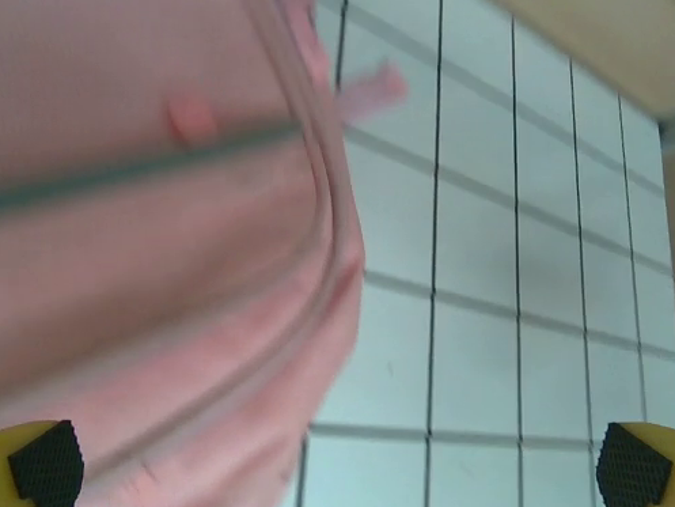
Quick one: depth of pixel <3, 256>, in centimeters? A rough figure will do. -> The camera is 21 cm from pixel <3, 256>.
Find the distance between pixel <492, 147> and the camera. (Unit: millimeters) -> It's roughly 475 mm from the lens.
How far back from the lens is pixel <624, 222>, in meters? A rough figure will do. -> It's about 0.59 m away.
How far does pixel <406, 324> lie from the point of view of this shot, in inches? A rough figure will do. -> It's 15 in away.
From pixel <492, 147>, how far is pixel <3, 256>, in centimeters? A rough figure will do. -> Close to 39 cm.
